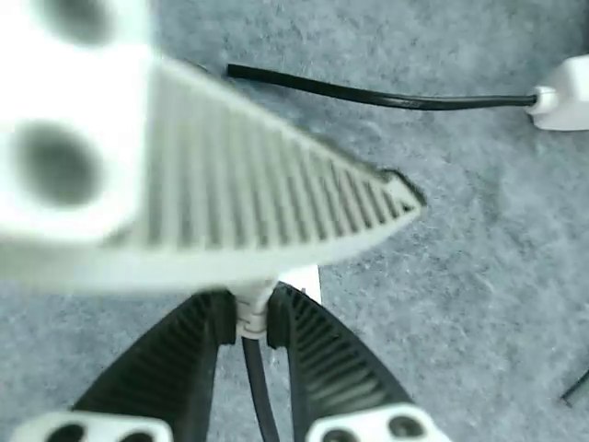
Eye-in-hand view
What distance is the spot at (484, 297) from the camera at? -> 19.6 centimeters
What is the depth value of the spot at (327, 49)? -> 20.2 centimeters
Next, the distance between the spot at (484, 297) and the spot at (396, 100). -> 10.0 centimeters
